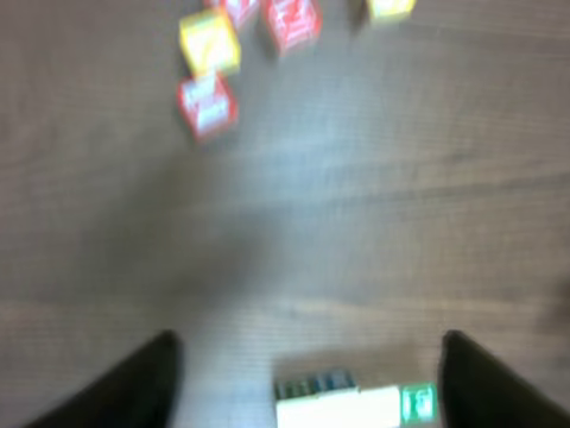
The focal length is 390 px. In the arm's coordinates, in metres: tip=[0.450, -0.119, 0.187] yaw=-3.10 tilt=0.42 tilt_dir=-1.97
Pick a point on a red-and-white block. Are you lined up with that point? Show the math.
Red-and-white block: at (207, 105)
Where the gripper would land: (254, 239)
Error right in the picture ≈ -0.031 m
Error up in the picture ≈ 0.089 m
Picture right, in the arm's axes = (cos(yaw), sin(yaw)) = (cos(-3.10), sin(-3.10)) = (-0.999, -0.042)
Picture up, in the arm's axes = (-sin(yaw), cos(yaw)) = (0.042, -0.999)
Move = error right × picture right + error up × picture up = -0.031 × (-0.999, -0.042) + 0.089 × (0.042, -0.999) = (0.035, -0.088) m
Goal = tip + move = (0.450, -0.119) + (0.035, -0.088) = (0.485, -0.207) m
Distance to move = √(0.035² + (-0.088)²) = 0.095 m
Lined up (within 0.02 m)? 0.095 ≥ 0.02, so no
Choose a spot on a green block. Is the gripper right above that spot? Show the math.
Green block: at (418, 394)
Where the gripper would land: (254, 239)
Error right in the picture ≈ 0.120 m
Error up in the picture ≈ -0.115 m
Picture right, in the arm's axes = (cos(yaw), sin(yaw)) = (cos(-3.10), sin(-3.10)) = (-0.999, -0.042)
Picture up, in the arm's axes = (-sin(yaw), cos(yaw)) = (0.042, -0.999)
Move = error right × picture right + error up × picture up = 0.120 × (-0.999, -0.042) + (-0.115) × (0.042, -0.999) = (-0.125, 0.110) m
Goal = tip + move = (0.450, -0.119) + (-0.125, 0.110) = (0.325, -0.009) m
Distance to move = √((-0.125)² + 0.110²) = 0.167 m
Lined up (within 0.02 m)? 0.167 ≥ 0.02, so no
